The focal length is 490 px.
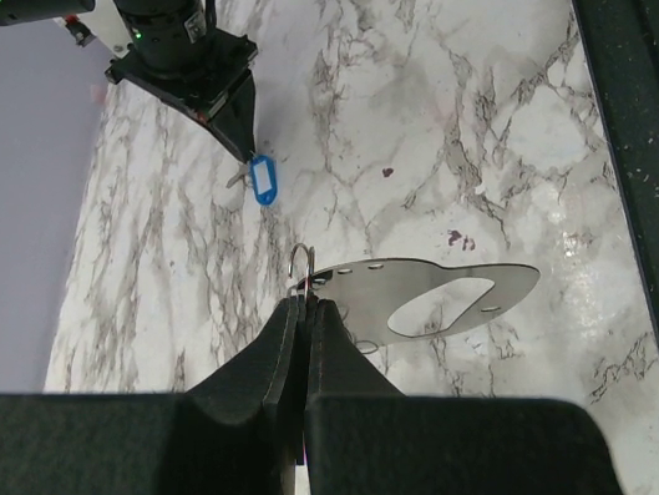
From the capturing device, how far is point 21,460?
3.2cm

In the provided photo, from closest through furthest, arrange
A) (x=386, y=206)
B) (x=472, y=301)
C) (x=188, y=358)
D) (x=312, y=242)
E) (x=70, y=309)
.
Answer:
(x=472, y=301) < (x=386, y=206) < (x=312, y=242) < (x=188, y=358) < (x=70, y=309)

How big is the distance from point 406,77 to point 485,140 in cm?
9.5

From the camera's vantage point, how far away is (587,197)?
0.257 m

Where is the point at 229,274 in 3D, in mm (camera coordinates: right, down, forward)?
(-91, 25, 446)

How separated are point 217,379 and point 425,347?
0.733 feet

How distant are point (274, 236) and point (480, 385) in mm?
218

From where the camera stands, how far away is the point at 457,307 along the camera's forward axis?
0.943 ft

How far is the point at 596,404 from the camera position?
0.227 m

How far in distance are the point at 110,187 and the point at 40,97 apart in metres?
0.212

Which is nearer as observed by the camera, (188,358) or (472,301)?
(472,301)

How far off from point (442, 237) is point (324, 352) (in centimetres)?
22.1

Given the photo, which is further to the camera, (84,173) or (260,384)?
(84,173)

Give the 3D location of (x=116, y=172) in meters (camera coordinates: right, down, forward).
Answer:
(-0.305, -0.107, 0.698)

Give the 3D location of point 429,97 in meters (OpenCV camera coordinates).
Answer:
(0.072, -0.107, 0.350)

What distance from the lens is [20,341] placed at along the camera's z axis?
66.0 centimetres

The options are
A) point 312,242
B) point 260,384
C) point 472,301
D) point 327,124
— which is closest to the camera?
point 260,384

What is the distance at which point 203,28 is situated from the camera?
0.353 m

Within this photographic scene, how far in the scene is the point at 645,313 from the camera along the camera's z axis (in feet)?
0.736

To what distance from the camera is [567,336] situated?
0.243 m

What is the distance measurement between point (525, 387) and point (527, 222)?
0.090 meters

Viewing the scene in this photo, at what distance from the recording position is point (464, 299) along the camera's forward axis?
0.287 metres

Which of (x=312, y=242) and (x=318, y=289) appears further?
(x=312, y=242)
